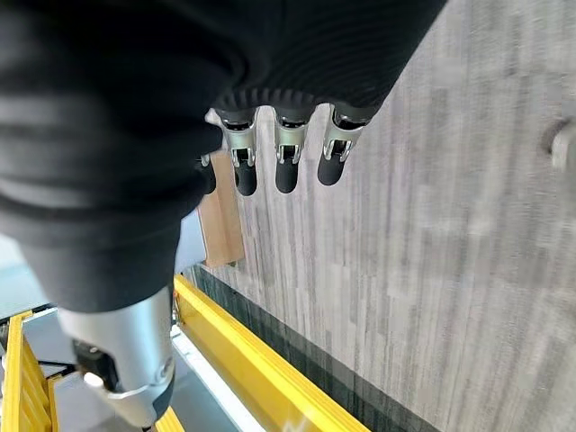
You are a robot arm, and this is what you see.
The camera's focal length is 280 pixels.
How far does the camera sit from the spot at 485,45?
A) 60.2cm B) 164.7cm C) 36.4cm D) 99.6cm
C)
Report the depth value at the spot at 304,274.
A) 79.9cm B) 40.4cm C) 56.8cm
A)
I'd like the distance from the camera to the spot at 437,31.
A) 23.1cm B) 117.5cm C) 68.3cm D) 39.7cm
D)
How far away from the viewer does the spot at 249,68 sit?
A) 6.0cm B) 2.1cm C) 1.2cm D) 3.6cm
A)
How far would I have to move to get from the spot at 249,68 to the spot at 338,311 in a straight line?
A) 35.6cm B) 74.2cm
B)
Which is nearer to us in this shot, the spot at 338,311 or the spot at 401,29?
A) the spot at 338,311 B) the spot at 401,29
B)
